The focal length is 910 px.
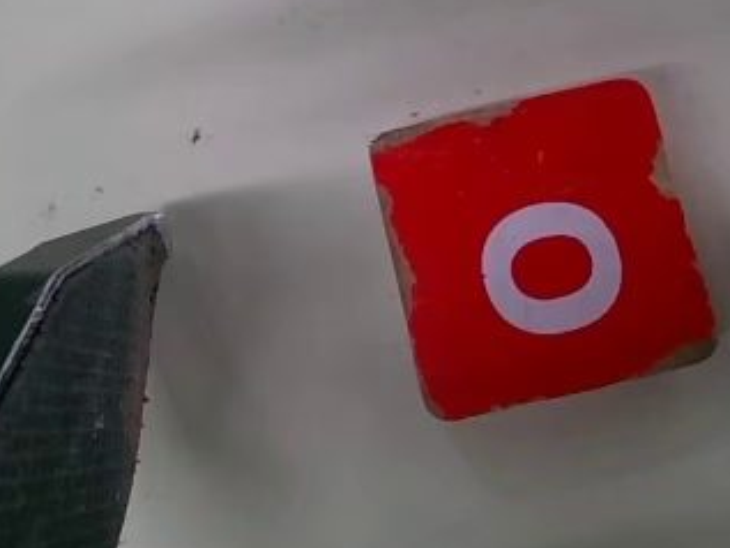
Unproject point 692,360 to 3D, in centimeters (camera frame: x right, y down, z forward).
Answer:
(3.5, 0.9, 9.6)

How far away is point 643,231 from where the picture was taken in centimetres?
9.7

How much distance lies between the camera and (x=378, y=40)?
11.0 cm

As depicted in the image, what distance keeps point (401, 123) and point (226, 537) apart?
0.167 feet

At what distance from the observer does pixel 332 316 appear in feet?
0.35

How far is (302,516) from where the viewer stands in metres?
0.10

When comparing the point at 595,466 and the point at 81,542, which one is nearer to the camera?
the point at 81,542

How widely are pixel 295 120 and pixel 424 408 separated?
3.7 cm

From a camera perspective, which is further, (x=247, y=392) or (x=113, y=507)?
(x=247, y=392)

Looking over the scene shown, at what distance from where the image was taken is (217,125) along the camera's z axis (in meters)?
0.11

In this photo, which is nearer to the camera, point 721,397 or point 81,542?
point 81,542

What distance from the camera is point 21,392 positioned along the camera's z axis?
68 millimetres

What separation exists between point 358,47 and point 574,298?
4.0cm

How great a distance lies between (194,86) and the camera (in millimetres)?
111

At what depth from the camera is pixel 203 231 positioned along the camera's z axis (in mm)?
109

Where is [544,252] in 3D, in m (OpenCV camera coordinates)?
(0.019, -0.002, 0.097)

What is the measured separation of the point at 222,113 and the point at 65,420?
0.156 ft

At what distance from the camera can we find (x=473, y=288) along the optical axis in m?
0.10

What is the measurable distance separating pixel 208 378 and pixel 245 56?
3.9 cm

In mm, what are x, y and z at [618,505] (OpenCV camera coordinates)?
(27, 25, 100)
